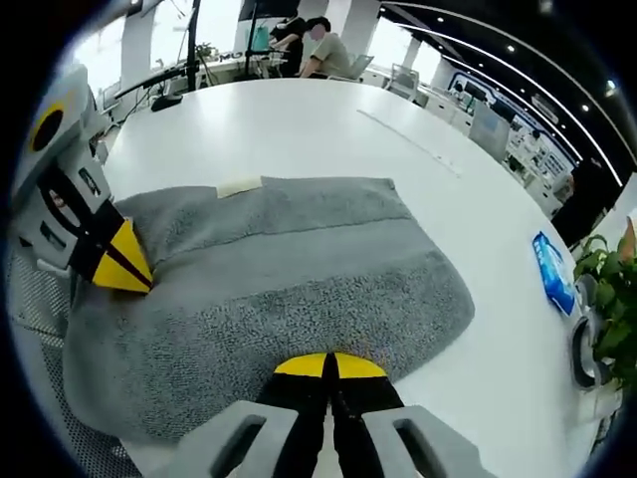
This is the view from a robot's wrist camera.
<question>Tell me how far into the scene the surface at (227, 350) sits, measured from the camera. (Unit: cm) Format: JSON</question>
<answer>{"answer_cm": 9.7}</answer>
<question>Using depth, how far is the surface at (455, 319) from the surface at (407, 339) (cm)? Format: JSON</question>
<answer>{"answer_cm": 4.8}</answer>
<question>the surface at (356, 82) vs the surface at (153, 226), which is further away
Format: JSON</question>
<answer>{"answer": "surface at (356, 82)"}</answer>
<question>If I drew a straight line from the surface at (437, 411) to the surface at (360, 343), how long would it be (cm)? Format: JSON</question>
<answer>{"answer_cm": 8.8}</answer>
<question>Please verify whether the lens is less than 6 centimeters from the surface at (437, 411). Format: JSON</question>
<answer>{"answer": false}</answer>
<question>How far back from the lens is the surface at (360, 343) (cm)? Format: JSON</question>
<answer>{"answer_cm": 11.5}</answer>
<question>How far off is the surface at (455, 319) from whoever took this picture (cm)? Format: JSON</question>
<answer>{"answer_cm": 13.4}</answer>
